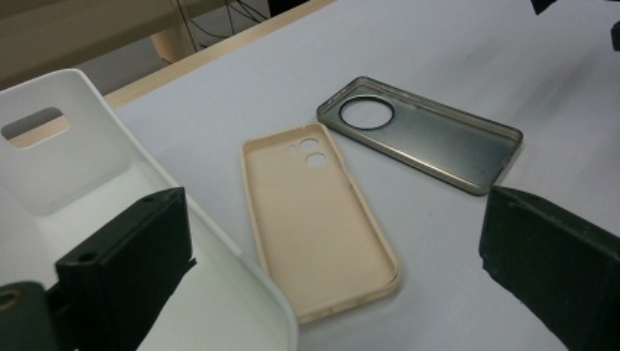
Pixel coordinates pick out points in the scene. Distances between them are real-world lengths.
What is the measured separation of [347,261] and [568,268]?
0.149 metres

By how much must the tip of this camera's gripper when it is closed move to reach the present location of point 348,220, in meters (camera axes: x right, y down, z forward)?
(0.019, 0.025, 0.115)

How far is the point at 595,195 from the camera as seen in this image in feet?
0.728

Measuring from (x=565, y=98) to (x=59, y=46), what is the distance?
5.520 ft

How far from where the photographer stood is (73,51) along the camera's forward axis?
1341mm

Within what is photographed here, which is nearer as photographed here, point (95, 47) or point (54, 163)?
point (54, 163)

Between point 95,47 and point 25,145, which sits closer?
point 25,145

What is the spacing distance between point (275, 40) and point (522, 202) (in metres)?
0.451

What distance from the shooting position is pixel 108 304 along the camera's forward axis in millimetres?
60

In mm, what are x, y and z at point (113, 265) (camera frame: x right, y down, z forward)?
(-38, 18, 61)

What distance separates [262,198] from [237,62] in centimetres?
25.4

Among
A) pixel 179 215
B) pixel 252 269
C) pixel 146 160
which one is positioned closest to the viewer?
pixel 179 215

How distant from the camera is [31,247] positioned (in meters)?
0.241

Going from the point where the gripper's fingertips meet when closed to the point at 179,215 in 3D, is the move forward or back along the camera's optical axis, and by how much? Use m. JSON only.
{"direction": "back", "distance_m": 0.028}

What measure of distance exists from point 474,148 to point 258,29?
1.422 ft

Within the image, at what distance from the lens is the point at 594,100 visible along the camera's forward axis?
0.291 m

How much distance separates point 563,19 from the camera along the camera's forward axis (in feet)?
1.311

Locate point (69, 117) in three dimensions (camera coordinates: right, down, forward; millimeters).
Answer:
(-191, -46, 250)

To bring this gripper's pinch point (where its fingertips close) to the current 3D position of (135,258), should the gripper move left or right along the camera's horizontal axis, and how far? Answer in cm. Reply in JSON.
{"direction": "left", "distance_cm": 4.7}

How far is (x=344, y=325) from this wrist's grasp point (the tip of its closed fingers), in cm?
10.3

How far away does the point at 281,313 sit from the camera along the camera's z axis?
0.334 feet

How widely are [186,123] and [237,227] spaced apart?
16.0cm

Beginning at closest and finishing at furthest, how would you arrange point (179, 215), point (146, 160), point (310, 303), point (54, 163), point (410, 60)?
1. point (179, 215)
2. point (146, 160)
3. point (310, 303)
4. point (54, 163)
5. point (410, 60)

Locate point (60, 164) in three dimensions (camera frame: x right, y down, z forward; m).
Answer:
(-0.206, -0.009, 0.261)

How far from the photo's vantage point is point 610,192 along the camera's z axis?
22.2 centimetres

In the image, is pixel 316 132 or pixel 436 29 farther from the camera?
pixel 436 29

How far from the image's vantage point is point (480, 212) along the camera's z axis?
222mm
